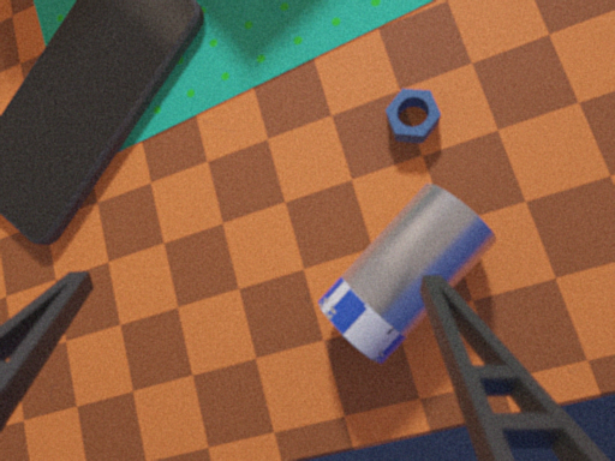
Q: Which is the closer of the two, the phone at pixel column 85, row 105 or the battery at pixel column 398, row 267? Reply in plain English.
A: The nearer one is the battery.
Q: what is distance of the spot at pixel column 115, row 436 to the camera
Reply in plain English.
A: It's about 19.5 cm away.
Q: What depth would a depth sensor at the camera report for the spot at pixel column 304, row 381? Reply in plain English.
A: Approximately 17.8 cm.
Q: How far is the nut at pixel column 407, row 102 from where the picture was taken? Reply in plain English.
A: Roughly 17.7 cm from the viewpoint.
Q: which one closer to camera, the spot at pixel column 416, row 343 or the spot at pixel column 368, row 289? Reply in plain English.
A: Looks like the spot at pixel column 368, row 289.
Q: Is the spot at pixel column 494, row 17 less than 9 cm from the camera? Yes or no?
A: No.
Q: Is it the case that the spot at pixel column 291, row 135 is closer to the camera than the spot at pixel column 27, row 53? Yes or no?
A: Yes.
